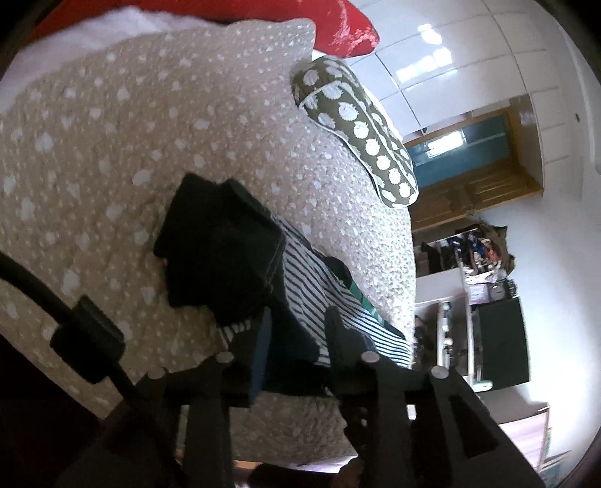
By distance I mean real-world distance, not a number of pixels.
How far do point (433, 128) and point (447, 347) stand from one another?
7.760ft

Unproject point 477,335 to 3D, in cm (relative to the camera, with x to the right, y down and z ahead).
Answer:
(145.8, 68.0, 137.0)

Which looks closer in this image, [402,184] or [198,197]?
[198,197]

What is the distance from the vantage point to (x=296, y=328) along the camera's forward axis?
0.528 ft

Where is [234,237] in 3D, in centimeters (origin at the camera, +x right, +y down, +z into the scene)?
(-3.9, -0.9, 13.7)

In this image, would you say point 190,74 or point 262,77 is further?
point 262,77

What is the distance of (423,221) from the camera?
2543 millimetres

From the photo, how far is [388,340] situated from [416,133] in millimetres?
2738

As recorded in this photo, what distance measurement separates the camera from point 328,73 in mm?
322

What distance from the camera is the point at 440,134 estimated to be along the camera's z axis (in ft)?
7.184

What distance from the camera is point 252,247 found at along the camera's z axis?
0.459 feet

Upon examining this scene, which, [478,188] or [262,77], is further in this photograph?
[478,188]

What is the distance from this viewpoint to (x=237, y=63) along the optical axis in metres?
0.268

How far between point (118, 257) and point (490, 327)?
2.153 meters

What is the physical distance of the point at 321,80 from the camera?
12.87 inches

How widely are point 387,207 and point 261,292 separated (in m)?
0.553

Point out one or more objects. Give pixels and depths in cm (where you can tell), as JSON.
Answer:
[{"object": "black cable", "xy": [86, 330]}, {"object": "dark folded mass", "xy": [222, 255], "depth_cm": 13.3}]

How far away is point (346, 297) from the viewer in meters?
0.268
